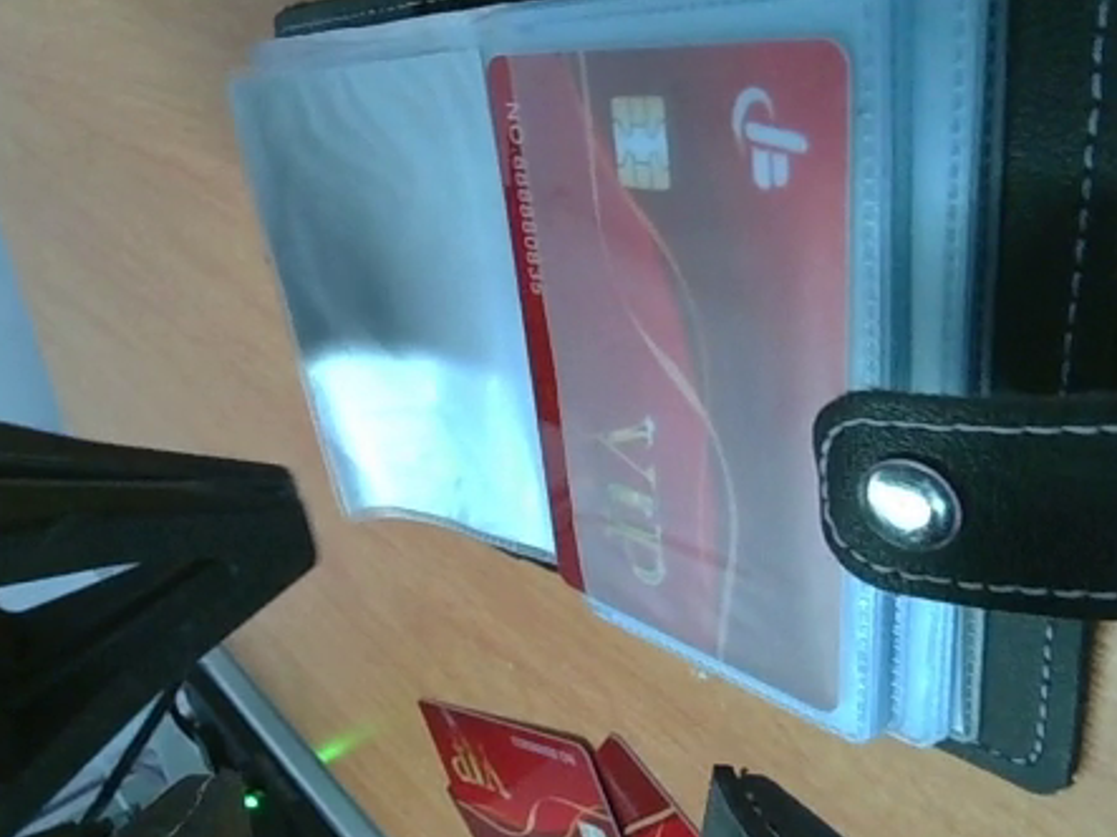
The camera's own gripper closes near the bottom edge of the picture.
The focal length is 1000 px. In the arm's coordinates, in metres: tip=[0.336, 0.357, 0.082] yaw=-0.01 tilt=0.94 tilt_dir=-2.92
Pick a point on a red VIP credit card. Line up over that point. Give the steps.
Red VIP credit card: pixel (674, 177)
Spot straight below the gripper: (839, 587)
Offset right in the picture ~ -0.032 m
Offset up in the picture ~ 0.043 m
Picture right, in the arm's axes = (cos(yaw), sin(yaw)) = (cos(-0.01), sin(-0.01)) = (1.000, -0.010)
Picture up, in the arm's axes = (-sin(yaw), cos(yaw)) = (0.010, 1.000)
Move = offset right * picture right + offset up * picture up = -0.032 * (1.000, -0.010) + 0.043 * (0.010, 1.000) = (-0.032, 0.043) m
Target = tip + move = (0.336, 0.357) + (-0.032, 0.043) = (0.304, 0.400) m
Length of the move = sqrt((-0.032)**2 + 0.043**2) = 0.054 m
Lined up before moving (within 0.02 m)? 0.054 >= 0.02, so no
